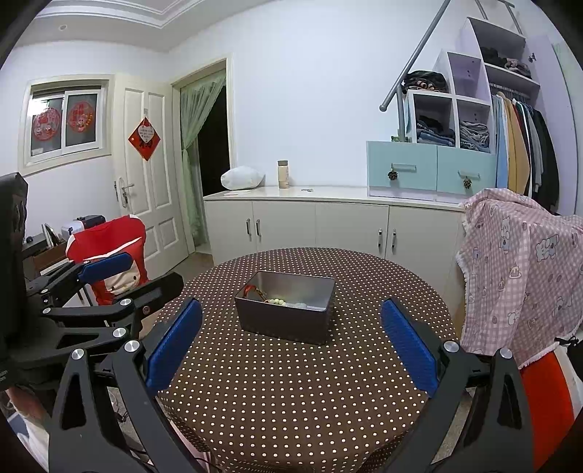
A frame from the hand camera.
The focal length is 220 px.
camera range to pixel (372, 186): 3.5 feet.
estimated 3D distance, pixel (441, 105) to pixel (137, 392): 4.8 feet.
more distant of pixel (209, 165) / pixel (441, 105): Pixel (209, 165).
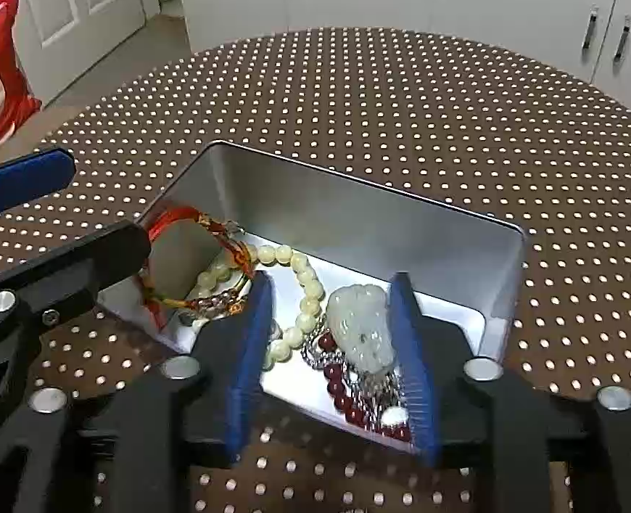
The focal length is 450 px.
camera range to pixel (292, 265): 0.7 feet.
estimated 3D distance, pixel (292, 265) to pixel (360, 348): 0.2 feet.
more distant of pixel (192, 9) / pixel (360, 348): Pixel (192, 9).
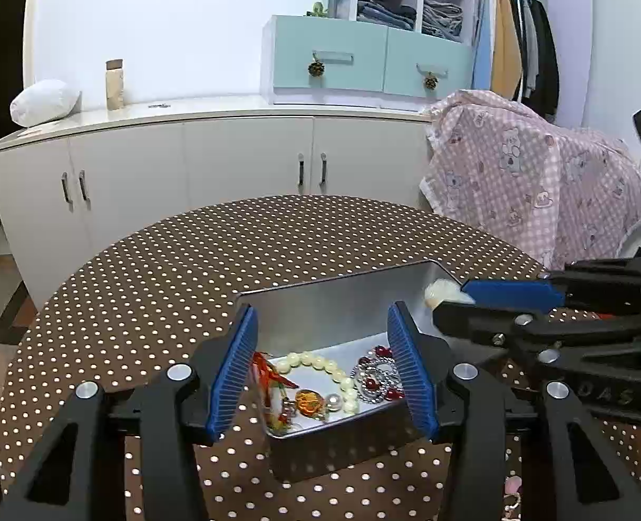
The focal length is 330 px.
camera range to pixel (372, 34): 2.8 feet.
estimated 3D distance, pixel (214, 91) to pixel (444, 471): 4.4 feet.
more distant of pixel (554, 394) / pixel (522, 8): Pixel (522, 8).
